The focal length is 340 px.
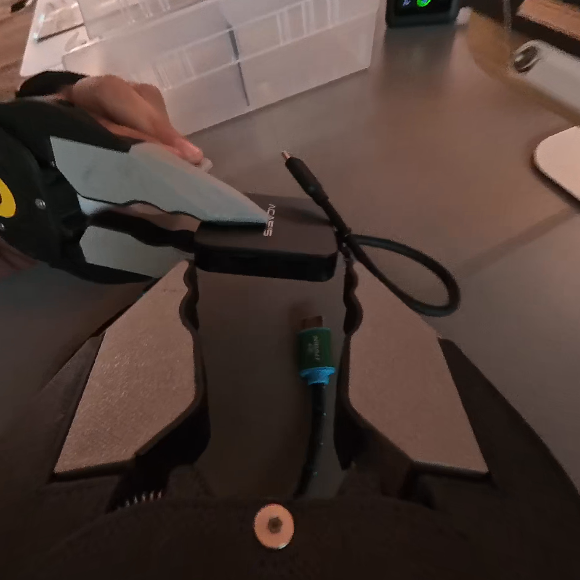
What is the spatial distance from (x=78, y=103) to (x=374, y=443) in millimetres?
210

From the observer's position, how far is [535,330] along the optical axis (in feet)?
0.646

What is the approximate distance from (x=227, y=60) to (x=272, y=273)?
0.868 feet

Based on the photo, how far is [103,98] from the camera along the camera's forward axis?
6.51 inches

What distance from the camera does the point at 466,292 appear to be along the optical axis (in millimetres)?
215

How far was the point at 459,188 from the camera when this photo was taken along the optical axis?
26.0cm

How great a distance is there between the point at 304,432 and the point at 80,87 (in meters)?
0.216

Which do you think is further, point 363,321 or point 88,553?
point 363,321

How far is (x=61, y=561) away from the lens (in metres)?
0.044

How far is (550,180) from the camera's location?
0.251 meters

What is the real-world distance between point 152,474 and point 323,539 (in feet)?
0.113

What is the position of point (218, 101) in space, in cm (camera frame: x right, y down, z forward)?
(-7.4, -18.7, 33.7)

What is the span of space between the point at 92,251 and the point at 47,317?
0.399ft

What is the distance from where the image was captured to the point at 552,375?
0.184 m

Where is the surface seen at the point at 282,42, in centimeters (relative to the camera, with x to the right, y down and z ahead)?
(-0.9, -22.5, 31.2)

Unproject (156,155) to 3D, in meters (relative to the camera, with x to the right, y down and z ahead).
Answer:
(-0.058, -0.057, 0.143)

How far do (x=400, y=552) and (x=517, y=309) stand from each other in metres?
0.196

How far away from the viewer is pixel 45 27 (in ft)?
2.025

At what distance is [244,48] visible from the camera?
30.4cm
